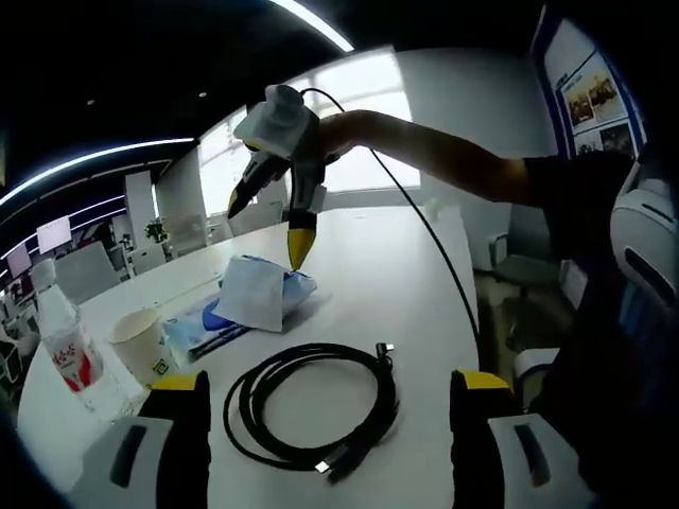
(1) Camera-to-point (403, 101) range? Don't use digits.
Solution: one hundred seventy-nine centimetres
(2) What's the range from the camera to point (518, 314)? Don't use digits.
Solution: one hundred twenty-five centimetres
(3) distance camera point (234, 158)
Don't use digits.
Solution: three hundred thirty-five centimetres
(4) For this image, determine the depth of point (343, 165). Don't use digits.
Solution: two hundred forty-five centimetres
